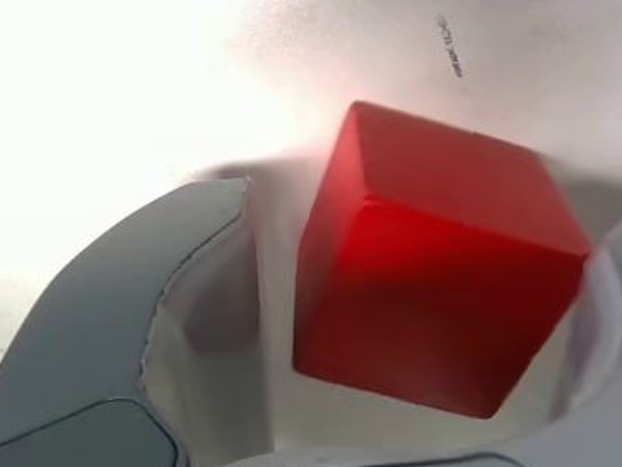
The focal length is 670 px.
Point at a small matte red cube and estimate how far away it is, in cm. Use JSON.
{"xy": [438, 259], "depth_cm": 10.2}
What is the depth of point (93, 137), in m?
0.144
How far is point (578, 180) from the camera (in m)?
0.139
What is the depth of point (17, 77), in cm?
13.8
